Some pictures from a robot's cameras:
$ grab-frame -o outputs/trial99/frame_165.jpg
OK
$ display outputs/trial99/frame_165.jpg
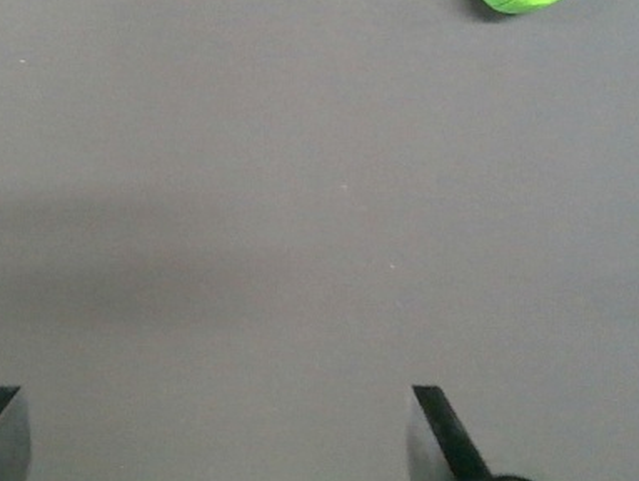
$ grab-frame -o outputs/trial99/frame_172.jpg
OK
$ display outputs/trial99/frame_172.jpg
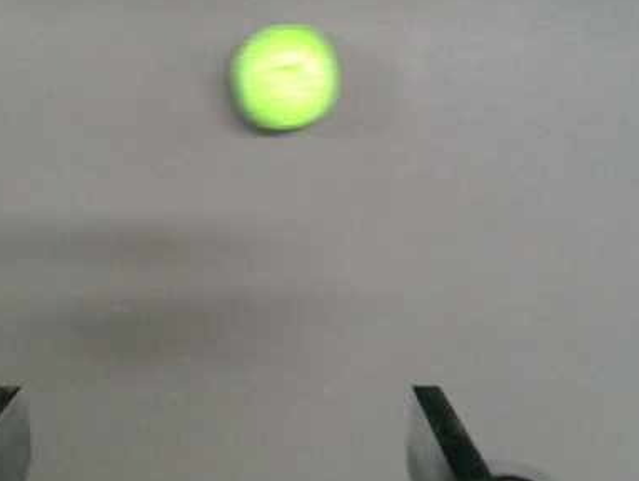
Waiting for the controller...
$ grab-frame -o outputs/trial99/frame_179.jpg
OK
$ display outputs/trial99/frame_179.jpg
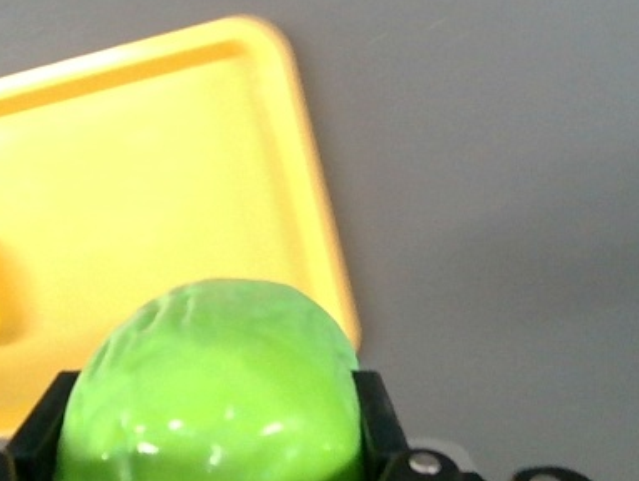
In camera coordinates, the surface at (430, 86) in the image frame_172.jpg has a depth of 48.5 cm.
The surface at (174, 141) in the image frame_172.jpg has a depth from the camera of 47.2 cm.
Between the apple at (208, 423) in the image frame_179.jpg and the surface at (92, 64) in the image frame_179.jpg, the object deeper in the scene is the surface at (92, 64) in the image frame_179.jpg.
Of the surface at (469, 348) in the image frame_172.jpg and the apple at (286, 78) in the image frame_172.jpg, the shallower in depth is the apple at (286, 78) in the image frame_172.jpg.
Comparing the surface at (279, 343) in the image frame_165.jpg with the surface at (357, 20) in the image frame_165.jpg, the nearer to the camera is the surface at (357, 20) in the image frame_165.jpg.
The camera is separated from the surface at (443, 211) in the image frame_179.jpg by 47.3 cm.
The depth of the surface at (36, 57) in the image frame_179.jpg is 42.8 cm.
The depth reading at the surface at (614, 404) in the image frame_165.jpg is 65.4 cm.
